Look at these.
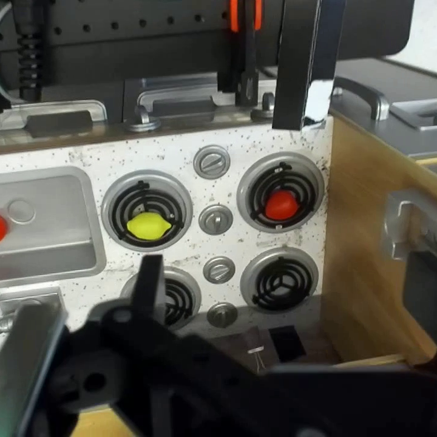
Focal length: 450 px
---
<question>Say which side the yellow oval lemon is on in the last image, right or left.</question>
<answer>left</answer>
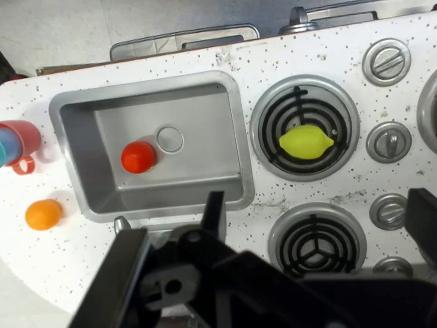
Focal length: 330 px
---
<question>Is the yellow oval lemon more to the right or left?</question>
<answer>right</answer>
